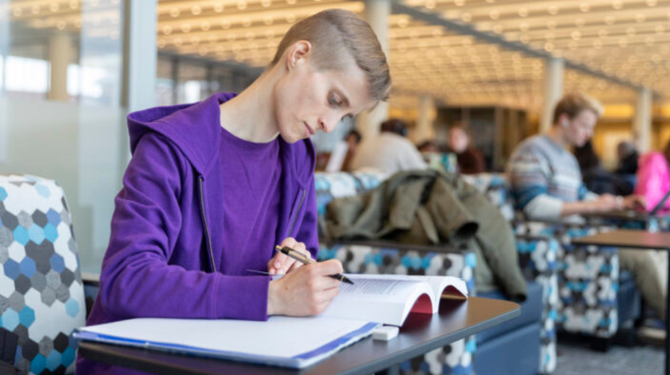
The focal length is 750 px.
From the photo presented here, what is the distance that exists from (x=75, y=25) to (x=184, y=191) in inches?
75.0

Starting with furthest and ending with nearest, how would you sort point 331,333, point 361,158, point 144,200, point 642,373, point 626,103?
point 626,103, point 361,158, point 642,373, point 144,200, point 331,333

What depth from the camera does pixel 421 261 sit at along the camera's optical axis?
109 inches

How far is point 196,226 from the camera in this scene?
144 centimetres

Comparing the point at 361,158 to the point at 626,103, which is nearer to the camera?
the point at 361,158

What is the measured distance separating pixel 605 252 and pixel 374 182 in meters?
1.44

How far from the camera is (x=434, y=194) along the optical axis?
3.14 meters

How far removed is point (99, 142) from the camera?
9.80 ft

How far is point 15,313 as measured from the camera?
1.73 m

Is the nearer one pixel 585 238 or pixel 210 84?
pixel 585 238

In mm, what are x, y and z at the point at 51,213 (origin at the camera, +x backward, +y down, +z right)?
(-1870, 64, -707)

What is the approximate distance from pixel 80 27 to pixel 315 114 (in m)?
1.92

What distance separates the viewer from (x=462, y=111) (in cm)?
2784

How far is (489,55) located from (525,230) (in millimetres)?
14149

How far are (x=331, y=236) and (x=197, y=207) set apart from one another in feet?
5.50

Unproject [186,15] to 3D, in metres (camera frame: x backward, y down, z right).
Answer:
(-13.25, -3.03, -2.62)

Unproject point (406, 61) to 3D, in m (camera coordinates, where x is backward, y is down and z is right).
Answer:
(-18.69, -3.13, 1.78)

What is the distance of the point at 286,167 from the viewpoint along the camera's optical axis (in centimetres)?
167

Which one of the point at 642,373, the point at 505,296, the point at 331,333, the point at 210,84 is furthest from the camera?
the point at 210,84

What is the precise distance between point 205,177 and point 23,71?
1.72 metres

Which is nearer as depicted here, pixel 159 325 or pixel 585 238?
pixel 159 325

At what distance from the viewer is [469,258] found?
2.68 m

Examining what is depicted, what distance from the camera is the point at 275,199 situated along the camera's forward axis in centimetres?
167
